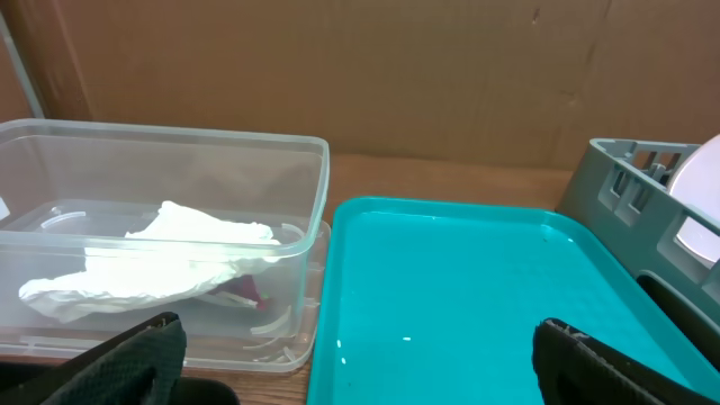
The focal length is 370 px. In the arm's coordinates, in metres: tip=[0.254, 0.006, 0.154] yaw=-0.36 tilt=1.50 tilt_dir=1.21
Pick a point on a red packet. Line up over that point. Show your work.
Red packet: at (242, 295)
Going straight down, the gripper lands: below the image
Error right in the image ≈ -0.073 m
Error up in the image ≈ 0.121 m
Image right, in the arm's axes = (cos(yaw), sin(yaw)) = (cos(-0.36), sin(-0.36)) = (0.936, -0.352)
Image up, in the arm's axes = (-sin(yaw), cos(yaw)) = (0.352, 0.936)
Move = error right * image right + error up * image up = -0.073 * (0.936, -0.352) + 0.121 * (0.352, 0.936) = (-0.026, 0.139) m
Goal = tip + move = (0.254, 0.006) + (-0.026, 0.139) = (0.228, 0.145) m
Distance to move = sqrt((-0.026)^2 + 0.139^2) = 0.141 m
Lined up before the move (within 0.02 m)? 0.141 >= 0.02, so no
